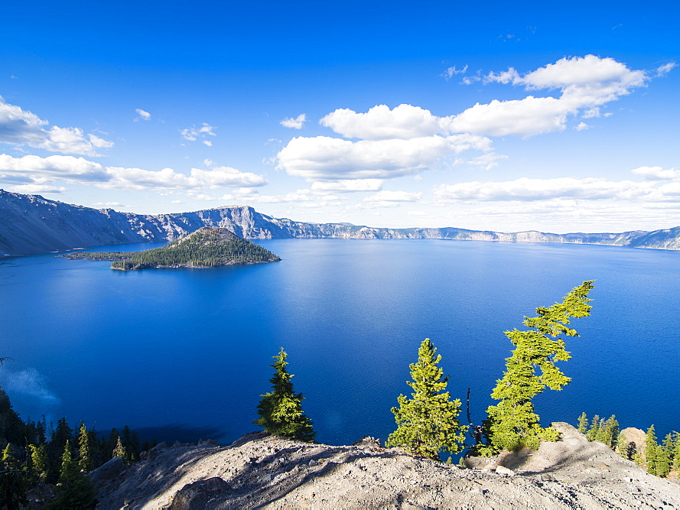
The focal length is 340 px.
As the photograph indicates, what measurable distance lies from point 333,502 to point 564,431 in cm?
2899

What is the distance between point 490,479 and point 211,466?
22.2 meters

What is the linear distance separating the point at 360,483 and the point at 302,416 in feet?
57.7

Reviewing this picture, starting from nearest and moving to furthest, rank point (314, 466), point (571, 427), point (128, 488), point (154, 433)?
point (314, 466) < point (128, 488) < point (571, 427) < point (154, 433)

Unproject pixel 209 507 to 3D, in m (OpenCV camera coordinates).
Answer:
(-8.13, 15.84, 20.90)

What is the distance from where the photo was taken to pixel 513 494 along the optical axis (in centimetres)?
2145

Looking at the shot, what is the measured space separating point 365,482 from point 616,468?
74.5ft

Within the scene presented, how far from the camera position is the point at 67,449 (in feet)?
127

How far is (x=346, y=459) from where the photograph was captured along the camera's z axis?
27.0 m

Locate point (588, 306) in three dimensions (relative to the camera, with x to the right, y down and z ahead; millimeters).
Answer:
(22428, 4759, 30950)

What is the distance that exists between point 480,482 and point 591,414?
67.0 metres

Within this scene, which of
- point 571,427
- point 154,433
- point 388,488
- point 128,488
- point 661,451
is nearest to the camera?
point 388,488

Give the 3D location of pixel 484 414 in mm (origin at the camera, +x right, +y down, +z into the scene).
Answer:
(28992, 32270, 68397)

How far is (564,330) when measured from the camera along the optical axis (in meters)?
31.4

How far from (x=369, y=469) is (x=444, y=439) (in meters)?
13.0

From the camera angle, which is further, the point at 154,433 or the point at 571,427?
the point at 154,433

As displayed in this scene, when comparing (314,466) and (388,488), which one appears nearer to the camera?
(388,488)

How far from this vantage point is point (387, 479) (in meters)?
23.0

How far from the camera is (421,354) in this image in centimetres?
3408

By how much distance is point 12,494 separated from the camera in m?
30.4

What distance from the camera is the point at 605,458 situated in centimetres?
3079

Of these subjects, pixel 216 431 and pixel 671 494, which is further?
pixel 216 431

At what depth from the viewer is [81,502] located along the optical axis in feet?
92.1
